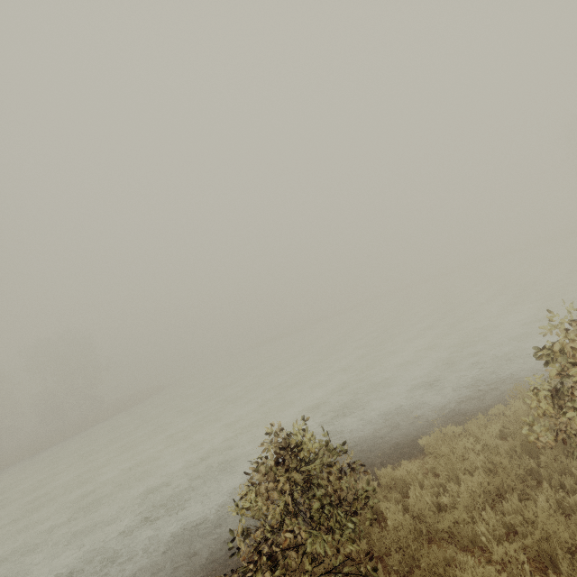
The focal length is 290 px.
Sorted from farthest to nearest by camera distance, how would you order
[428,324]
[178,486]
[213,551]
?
[428,324] → [178,486] → [213,551]

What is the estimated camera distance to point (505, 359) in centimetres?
1099

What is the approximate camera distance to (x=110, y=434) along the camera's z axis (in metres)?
27.0

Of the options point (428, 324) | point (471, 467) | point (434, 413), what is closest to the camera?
point (471, 467)

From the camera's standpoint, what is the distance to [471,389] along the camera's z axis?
31.5 ft

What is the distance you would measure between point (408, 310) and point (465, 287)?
27.7 feet

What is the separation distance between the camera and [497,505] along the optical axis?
193 inches

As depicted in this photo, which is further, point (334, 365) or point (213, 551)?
point (334, 365)

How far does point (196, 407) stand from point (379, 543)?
2240 centimetres

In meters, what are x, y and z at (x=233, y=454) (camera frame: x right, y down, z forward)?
(-2.25, 6.87, 11.91)

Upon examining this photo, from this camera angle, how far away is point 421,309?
32.4m

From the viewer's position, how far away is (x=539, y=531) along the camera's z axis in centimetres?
386

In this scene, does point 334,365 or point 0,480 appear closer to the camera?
point 334,365

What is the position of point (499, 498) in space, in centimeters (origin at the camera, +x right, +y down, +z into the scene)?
(379, 378, 520)

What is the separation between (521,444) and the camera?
20.1 feet

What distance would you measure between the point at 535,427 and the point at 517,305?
55.7 ft

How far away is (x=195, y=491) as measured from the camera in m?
9.98

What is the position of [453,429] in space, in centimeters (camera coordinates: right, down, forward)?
(397, 340, 696)

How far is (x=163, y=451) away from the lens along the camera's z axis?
53.2 feet
